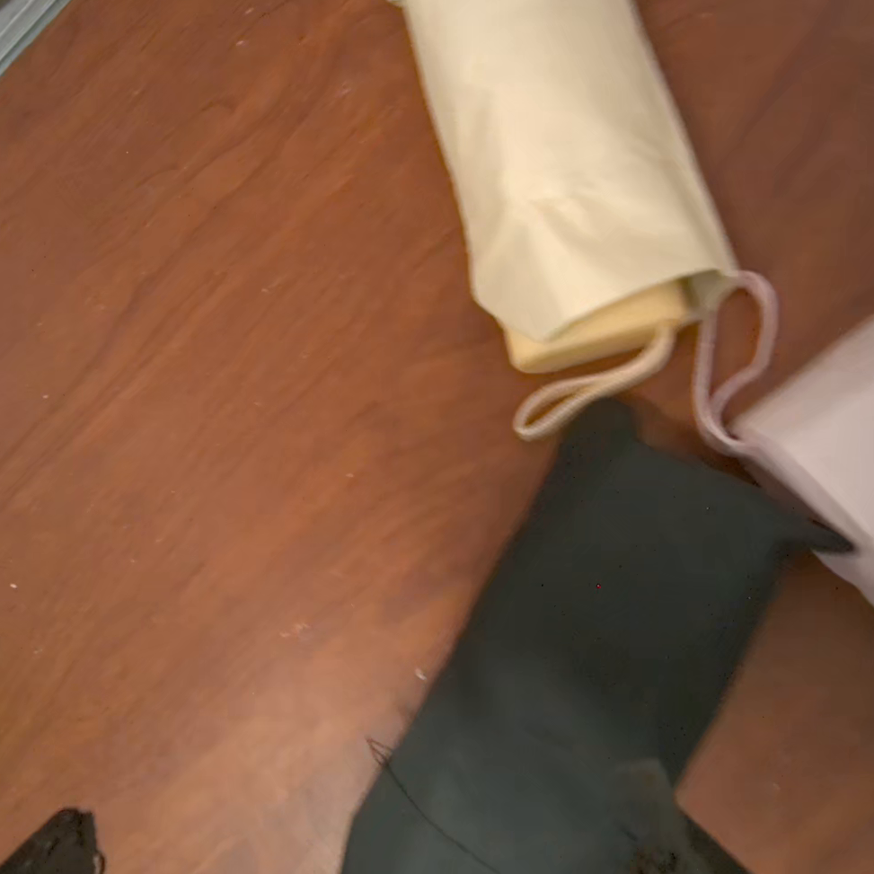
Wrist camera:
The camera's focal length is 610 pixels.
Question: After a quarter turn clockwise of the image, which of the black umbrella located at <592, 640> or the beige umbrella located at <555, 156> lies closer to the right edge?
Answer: the beige umbrella

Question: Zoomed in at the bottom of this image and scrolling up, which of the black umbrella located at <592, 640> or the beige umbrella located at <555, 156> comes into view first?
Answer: the black umbrella

